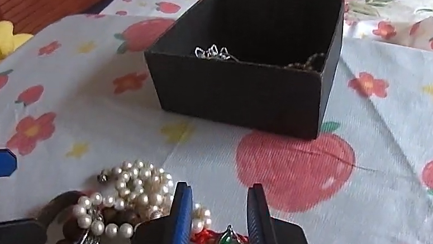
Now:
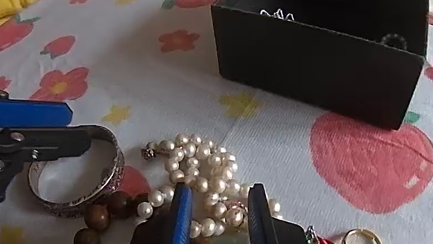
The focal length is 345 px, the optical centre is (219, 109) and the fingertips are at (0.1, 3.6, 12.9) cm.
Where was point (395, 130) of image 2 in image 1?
[314, 140]
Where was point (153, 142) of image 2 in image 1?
[106, 169]
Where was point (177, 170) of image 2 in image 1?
[124, 188]
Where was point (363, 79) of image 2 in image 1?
[275, 99]
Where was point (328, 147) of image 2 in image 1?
[251, 161]
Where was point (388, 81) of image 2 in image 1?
[299, 100]
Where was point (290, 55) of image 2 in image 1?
[213, 86]
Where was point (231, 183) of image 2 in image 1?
[163, 195]
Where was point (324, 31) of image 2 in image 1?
[239, 63]
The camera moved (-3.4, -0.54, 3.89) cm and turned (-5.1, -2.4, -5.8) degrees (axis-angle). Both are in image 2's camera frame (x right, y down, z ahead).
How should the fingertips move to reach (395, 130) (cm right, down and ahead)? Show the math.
Match in image 1: (314, 140)
Lens distortion: too large to triangulate
Estimated depth ≈ 19.3 cm
Right of the camera ≈ 10.9 cm
Down from the camera ≈ 1.3 cm
From the fingertips = (right, down, depth) - fingertips = (10.9, 1.3, 19.3) - (0.1, 3.6, 12.9) = (10.8, -2.3, 6.4) cm
Would closing now pinch that exact spot? no
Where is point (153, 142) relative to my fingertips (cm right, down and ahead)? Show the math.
Match in image 1: (106, 169)
Lens distortion: too large to triangulate
Estimated depth ≈ 19.9 cm
Right of the camera = (x - centre x) * depth / focal length = (153 - 219) * 19.9 / 345 = -3.8 cm
Down from the camera = (y - centre y) * depth / focal length = (142 - 109) * 19.9 / 345 = 1.9 cm
From the fingertips = (right, down, depth) - fingertips = (-3.8, 1.9, 19.9) - (0.1, 3.6, 12.9) = (-3.9, -1.7, 7.0) cm
Would closing now pinch that exact spot? no
